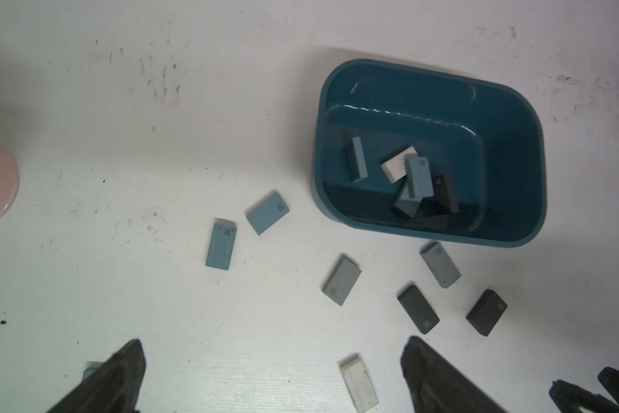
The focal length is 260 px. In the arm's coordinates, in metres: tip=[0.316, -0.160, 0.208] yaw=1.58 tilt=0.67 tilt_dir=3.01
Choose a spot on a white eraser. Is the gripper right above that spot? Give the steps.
White eraser: at (358, 381)
Where the gripper would land: (257, 288)
Offset right in the image ~ 0.108 m
Offset up in the image ~ -0.089 m
Image right, in the arm's axes = (cos(yaw), sin(yaw)) = (cos(1.58), sin(1.58)) = (-0.009, 1.000)
Image up, in the arm's axes = (-sin(yaw), cos(yaw)) = (-1.000, -0.009)
Move = offset right * image right + offset up * image up = 0.108 * (-0.009, 1.000) + (-0.089) * (-1.000, -0.009) = (0.088, 0.109) m
Target = tip + move = (0.316, -0.160) + (0.088, 0.109) = (0.404, -0.051) m
Distance to move = sqrt(0.088**2 + 0.109**2) = 0.140 m
Lined up (within 0.02 m)? 0.140 >= 0.02, so no
